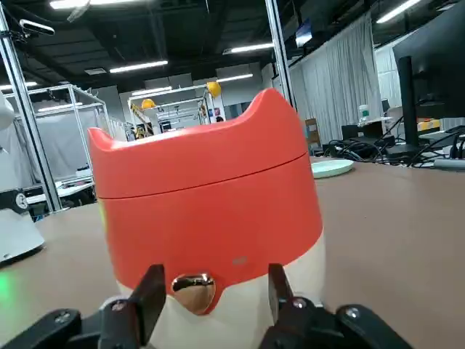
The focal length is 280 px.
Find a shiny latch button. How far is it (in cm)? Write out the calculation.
Position in the image: (192, 289)
Endpoints: (174, 297), (215, 292)
Span in the image = sqrt((215 - 174)**2 + (297 - 292)**2) = 41 px
Actual span ~ 2.5 cm
Depth = focal length * actual span / span in the image = 280 * 2.5 / 41 = 17.1 cm
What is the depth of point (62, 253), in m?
0.592
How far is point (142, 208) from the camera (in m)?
0.169
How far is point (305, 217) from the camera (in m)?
0.190
